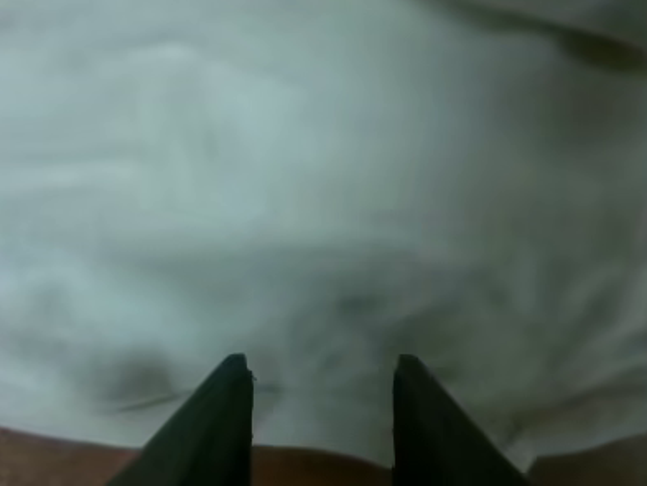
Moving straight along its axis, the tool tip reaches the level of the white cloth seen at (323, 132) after 36 millimetres.
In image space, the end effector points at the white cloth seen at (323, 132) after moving up.
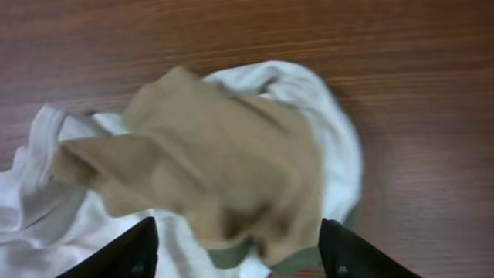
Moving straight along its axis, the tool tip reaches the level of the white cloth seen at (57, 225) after 41 millimetres.
